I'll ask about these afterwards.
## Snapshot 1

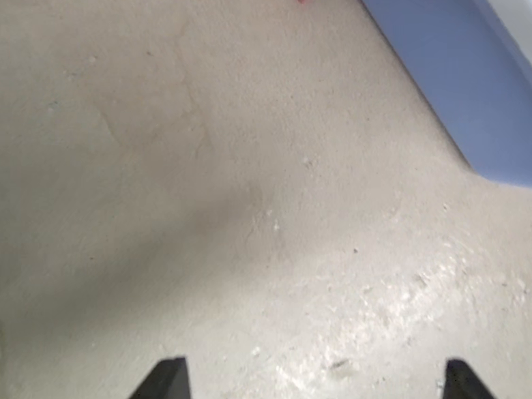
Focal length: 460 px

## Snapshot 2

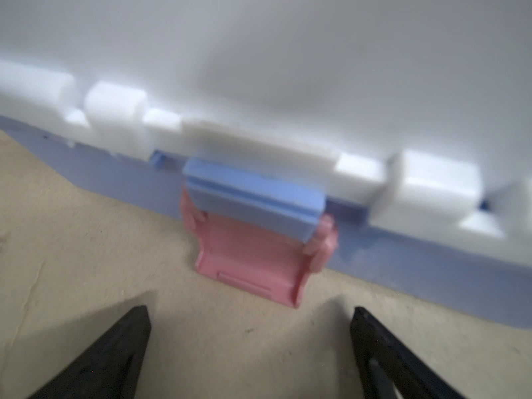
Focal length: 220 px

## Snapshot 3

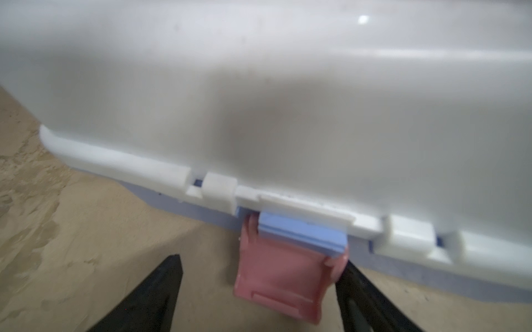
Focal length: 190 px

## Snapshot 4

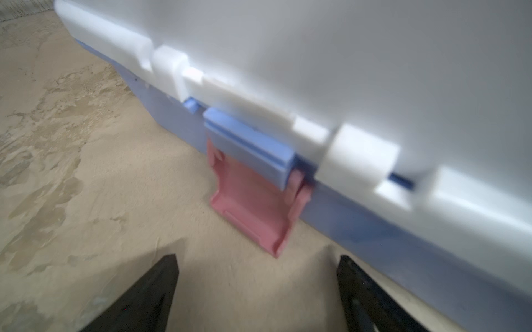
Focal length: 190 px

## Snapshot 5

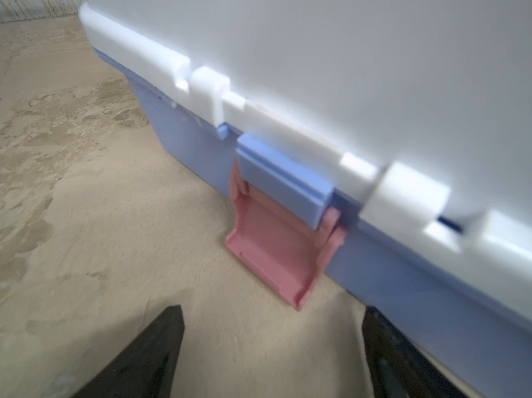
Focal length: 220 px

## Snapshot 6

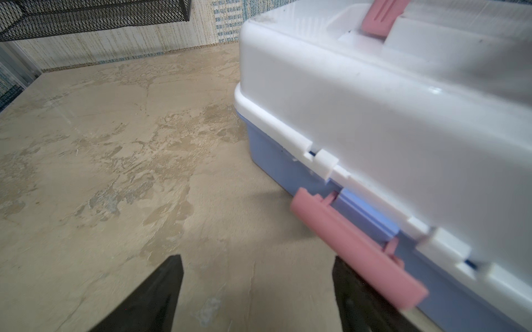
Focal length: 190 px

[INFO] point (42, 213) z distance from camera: 19.6 centimetres.
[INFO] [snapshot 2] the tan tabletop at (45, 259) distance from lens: 10.7 centimetres.
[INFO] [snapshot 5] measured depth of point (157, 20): 7.3 centimetres.
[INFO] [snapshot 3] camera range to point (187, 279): 12.3 centimetres.
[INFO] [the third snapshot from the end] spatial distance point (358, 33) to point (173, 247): 12.4 centimetres.
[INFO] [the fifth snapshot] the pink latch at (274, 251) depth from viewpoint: 10.0 centimetres.
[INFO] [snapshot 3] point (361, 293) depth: 6.9 centimetres.
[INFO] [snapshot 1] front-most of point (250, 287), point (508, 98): Point (508, 98).
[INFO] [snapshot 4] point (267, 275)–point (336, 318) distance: 3.6 centimetres.
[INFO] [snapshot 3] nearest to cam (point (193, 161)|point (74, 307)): Point (193, 161).
